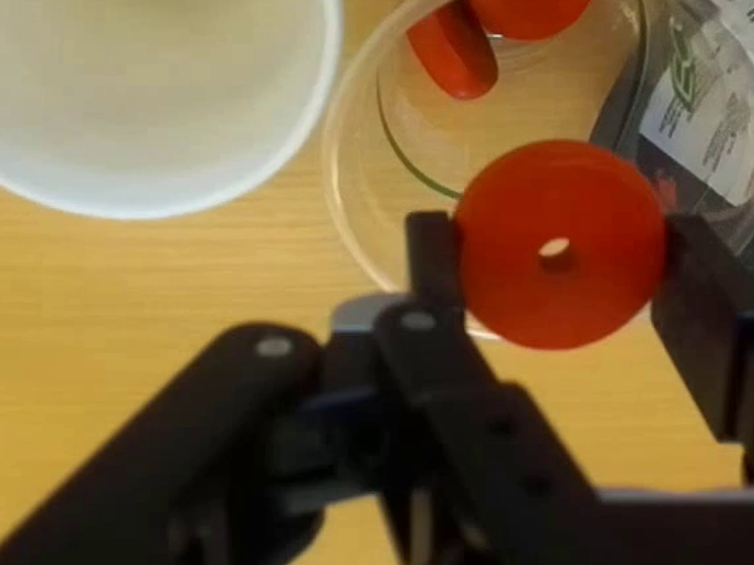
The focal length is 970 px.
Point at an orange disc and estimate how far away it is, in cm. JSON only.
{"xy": [558, 212], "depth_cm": 16.0}
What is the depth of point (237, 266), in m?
0.353
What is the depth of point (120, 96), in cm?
23.5
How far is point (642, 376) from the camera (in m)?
0.381
